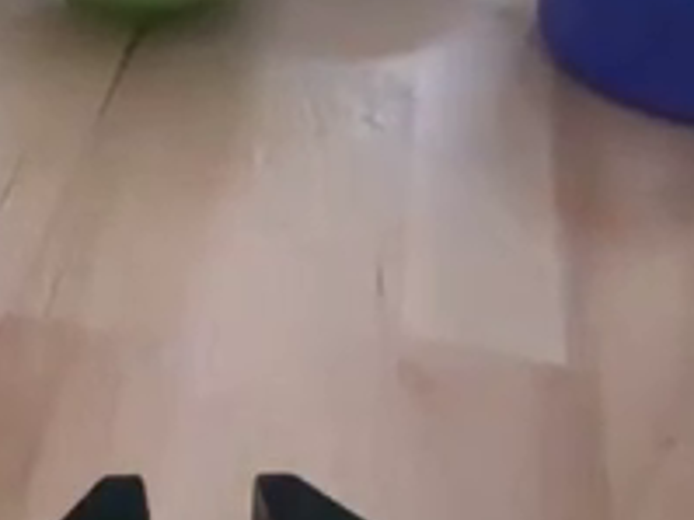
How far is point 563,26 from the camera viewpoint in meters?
0.40

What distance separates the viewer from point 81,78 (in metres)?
0.35

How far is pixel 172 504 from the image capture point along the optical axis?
0.23 m

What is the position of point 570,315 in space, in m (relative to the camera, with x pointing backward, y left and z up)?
(-0.307, -0.055, -0.015)

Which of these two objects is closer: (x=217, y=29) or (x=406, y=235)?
(x=406, y=235)

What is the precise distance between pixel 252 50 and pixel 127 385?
0.542 feet

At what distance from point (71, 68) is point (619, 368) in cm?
18.7

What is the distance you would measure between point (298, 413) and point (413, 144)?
124 millimetres

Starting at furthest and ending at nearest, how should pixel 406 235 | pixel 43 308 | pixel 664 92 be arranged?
pixel 664 92, pixel 406 235, pixel 43 308

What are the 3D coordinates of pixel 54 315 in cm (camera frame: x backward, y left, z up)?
(-26.7, 7.1, -1.3)

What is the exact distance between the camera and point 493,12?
43.8cm

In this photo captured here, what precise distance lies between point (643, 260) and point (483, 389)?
78mm

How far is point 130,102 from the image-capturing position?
34.7 centimetres

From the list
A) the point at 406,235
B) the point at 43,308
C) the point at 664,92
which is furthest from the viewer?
the point at 664,92

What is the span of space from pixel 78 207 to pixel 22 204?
0.050 ft

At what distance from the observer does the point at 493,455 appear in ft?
0.86

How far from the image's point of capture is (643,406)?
0.29 meters

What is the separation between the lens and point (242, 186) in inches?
12.74

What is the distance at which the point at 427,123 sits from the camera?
0.37 meters

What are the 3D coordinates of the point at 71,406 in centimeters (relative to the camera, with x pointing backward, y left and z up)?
(-24.6, 6.2, -3.3)

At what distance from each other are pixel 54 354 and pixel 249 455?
5.2 centimetres

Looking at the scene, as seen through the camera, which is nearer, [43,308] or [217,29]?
[43,308]
